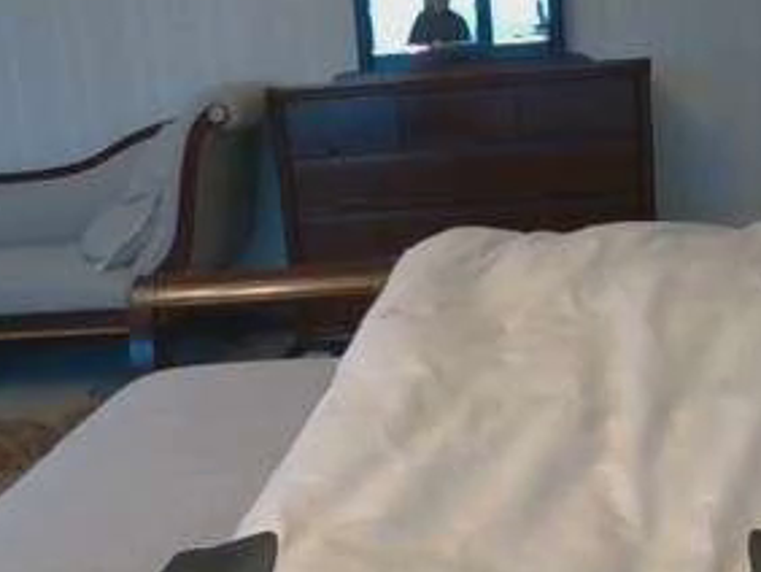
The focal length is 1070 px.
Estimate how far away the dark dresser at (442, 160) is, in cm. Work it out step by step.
Actual size ≈ 113.3 cm
Edges: (282, 180), (652, 136)
Size in the image = sqrt((652 - 282)^2 + (180 - 136)^2) = 373 px
Depth = focal length * actual size / size in the image = 1070 * 113.3 / 373 = 325.0 cm
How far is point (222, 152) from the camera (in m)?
3.15
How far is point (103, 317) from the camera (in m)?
3.12
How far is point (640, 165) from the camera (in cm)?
321.4
